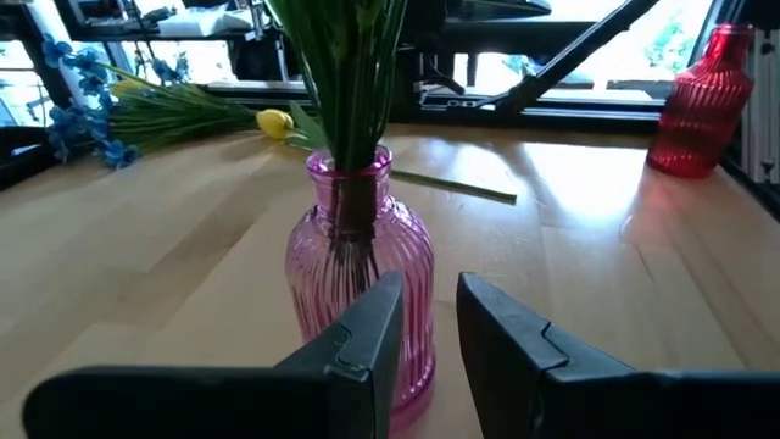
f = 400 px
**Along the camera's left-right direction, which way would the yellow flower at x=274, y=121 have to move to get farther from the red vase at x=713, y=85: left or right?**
left

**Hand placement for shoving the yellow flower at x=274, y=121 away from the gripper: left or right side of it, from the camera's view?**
right

